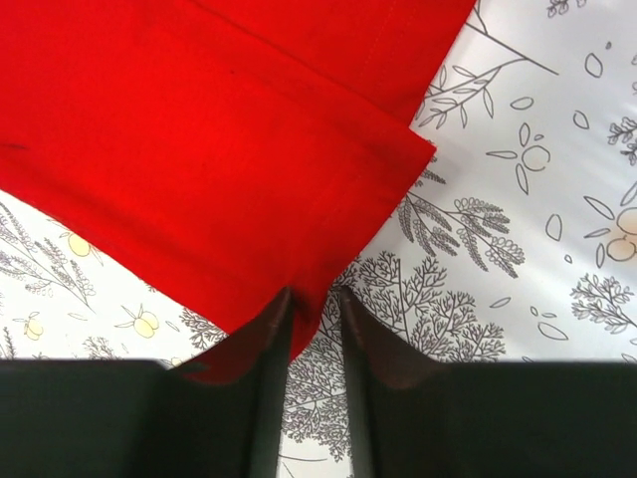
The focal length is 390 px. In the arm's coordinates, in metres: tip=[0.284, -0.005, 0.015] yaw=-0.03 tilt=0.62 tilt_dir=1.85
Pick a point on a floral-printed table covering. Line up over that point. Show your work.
Floral-printed table covering: at (503, 259)
Going straight down, the gripper lands at: (317, 290)
Gap right in the image ≈ 0.066 m
Gap up in the image ≈ 0.017 m
Image right, in the arm's axes = (cos(yaw), sin(yaw)) = (cos(-0.03), sin(-0.03)) = (1.000, -0.030)
Image up, in the arm's axes = (-sin(yaw), cos(yaw)) = (0.030, 1.000)
Move = gap right × image right + gap up × image up = 0.066 × (1.000, -0.030) + 0.017 × (0.030, 1.000) = (0.067, 0.015) m
Goal = tip + move = (0.284, -0.005) + (0.067, 0.015) = (0.351, 0.010) m
Distance to move = √(0.067² + 0.015²) = 0.069 m
Lined up already (within 0.02 m)? 0.069 ≥ 0.02, so no
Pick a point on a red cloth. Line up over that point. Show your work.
Red cloth: at (224, 143)
Going straight down, the gripper lands at: (317, 290)
Gap right in the image ≈ -0.035 m
Gap up in the image ≈ 0.055 m
Image right, in the arm's axes = (cos(yaw), sin(yaw)) = (cos(-0.03), sin(-0.03)) = (1.000, -0.030)
Image up, in the arm's axes = (-sin(yaw), cos(yaw)) = (0.030, 1.000)
Move = gap right × image right + gap up × image up = -0.035 × (1.000, -0.030) + 0.055 × (0.030, 1.000) = (-0.033, 0.056) m
Goal = tip + move = (0.284, -0.005) + (-0.033, 0.056) = (0.251, 0.051) m
Distance to move = √((-0.033)² + 0.056²) = 0.065 m
Lined up already (within 0.02 m)? 0.065 ≥ 0.02, so no
